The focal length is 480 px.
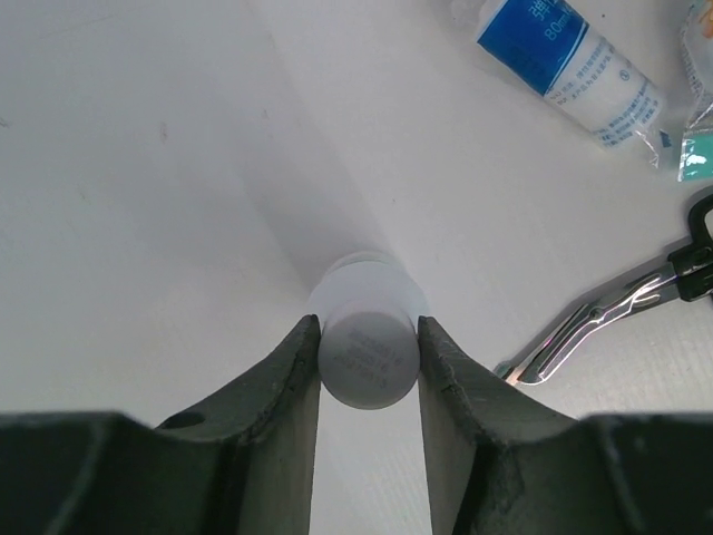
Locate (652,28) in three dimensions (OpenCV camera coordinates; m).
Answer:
(0.136, -0.110, 0.213)

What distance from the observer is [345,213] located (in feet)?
0.737

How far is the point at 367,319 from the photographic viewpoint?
0.131 m

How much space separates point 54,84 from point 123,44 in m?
0.036

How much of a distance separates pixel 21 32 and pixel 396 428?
9.80 inches

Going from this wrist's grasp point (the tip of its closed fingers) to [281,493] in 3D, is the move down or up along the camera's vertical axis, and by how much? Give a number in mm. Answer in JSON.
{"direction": "down", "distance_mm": 21}

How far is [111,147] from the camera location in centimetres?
22.3

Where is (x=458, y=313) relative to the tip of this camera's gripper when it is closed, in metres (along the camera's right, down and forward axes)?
(0.045, 0.004, 0.079)

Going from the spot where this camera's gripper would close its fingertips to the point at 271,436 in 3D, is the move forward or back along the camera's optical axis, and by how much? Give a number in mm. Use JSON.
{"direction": "back", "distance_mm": 73}

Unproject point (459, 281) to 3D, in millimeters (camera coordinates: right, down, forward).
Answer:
(49, 7, 227)

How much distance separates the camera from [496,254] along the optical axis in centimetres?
22.5

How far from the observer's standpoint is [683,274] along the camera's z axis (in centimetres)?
22.2

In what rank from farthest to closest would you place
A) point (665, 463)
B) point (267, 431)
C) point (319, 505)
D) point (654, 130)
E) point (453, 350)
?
point (319, 505), point (654, 130), point (453, 350), point (267, 431), point (665, 463)

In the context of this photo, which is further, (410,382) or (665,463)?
(410,382)

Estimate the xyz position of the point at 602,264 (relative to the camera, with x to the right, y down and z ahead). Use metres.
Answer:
(0.118, -0.001, 0.225)

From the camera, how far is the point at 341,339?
13.2cm

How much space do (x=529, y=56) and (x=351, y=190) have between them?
0.307 ft

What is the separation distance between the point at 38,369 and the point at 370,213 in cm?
17.6

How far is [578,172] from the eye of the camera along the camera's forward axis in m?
0.221

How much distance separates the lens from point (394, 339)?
132 millimetres

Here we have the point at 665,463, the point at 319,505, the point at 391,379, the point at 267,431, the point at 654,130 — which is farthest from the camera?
the point at 319,505

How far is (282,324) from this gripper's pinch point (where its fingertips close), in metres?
0.091

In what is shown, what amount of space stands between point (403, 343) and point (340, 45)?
0.149 metres

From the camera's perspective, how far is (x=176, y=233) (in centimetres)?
22.7

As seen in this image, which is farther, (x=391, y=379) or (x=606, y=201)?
(x=606, y=201)

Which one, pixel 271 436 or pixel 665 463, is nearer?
pixel 665 463

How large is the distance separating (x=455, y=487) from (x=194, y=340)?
6.98 inches
